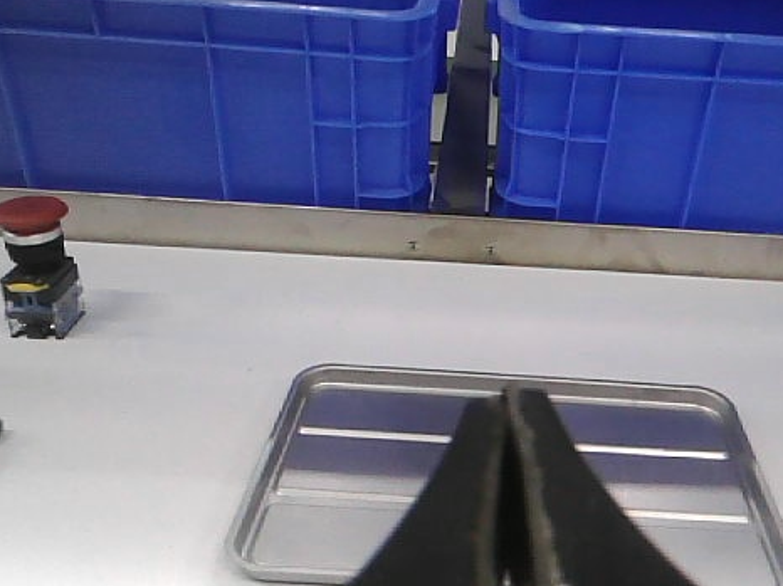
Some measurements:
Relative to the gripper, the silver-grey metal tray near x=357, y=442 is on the left.
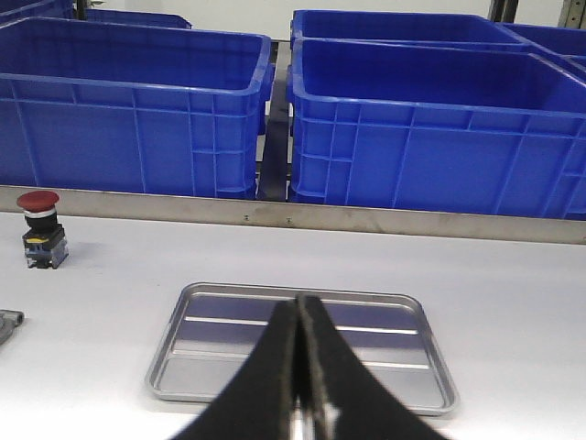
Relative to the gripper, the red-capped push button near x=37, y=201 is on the left.
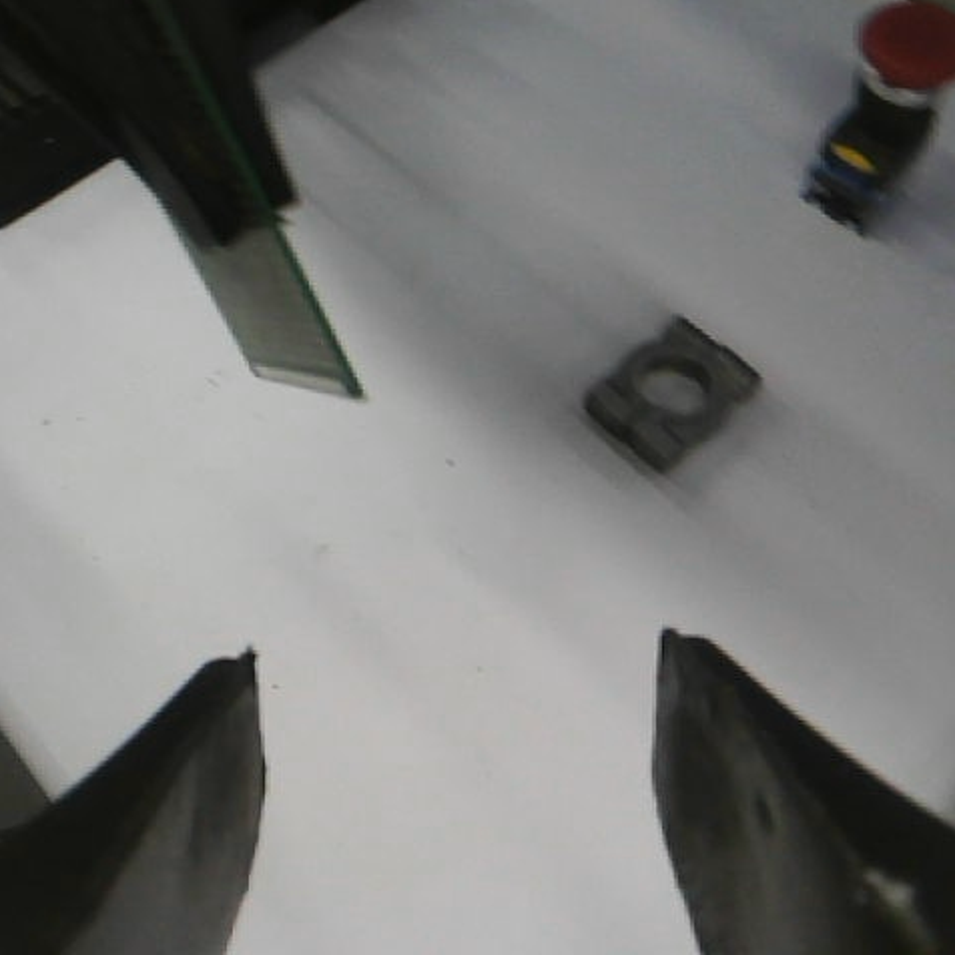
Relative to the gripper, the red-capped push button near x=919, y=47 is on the right.
